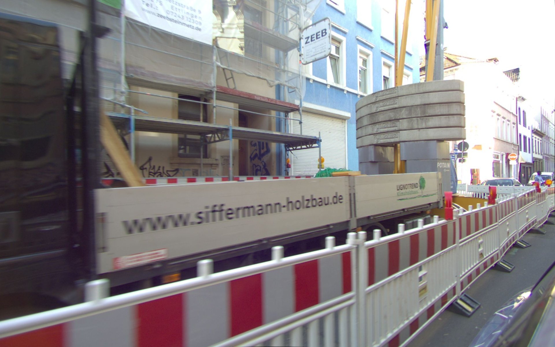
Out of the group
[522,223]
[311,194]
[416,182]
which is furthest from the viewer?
[522,223]

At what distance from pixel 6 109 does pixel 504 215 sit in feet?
21.9

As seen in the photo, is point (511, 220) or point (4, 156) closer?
point (4, 156)

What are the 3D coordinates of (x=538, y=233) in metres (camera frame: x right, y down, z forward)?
(6.61, 1.53, 7.17)

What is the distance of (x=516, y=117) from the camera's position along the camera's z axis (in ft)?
115

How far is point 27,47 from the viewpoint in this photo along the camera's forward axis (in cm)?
179

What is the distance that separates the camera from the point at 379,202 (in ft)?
12.9

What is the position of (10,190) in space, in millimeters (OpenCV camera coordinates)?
(-1486, 112, 1621)

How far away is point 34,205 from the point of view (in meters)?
1.72

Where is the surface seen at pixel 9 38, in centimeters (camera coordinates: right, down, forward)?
(-163, -78, 176)

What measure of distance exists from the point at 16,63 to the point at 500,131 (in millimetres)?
37962

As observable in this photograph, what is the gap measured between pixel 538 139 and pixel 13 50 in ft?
197

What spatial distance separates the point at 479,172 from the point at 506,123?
26.7 ft

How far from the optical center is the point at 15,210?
170 cm

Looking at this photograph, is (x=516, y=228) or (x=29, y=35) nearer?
(x=29, y=35)

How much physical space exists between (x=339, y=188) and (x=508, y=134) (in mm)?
38120

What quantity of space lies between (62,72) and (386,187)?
12.3 feet

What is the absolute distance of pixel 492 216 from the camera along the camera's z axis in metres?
4.48

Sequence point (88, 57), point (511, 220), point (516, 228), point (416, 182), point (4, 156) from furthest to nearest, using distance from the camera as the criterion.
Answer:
point (516, 228) → point (511, 220) → point (416, 182) → point (88, 57) → point (4, 156)

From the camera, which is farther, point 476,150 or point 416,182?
point 476,150

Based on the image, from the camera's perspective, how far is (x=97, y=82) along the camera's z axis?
6.75ft

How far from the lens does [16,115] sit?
67.6 inches

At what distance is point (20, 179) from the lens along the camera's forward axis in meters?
1.76
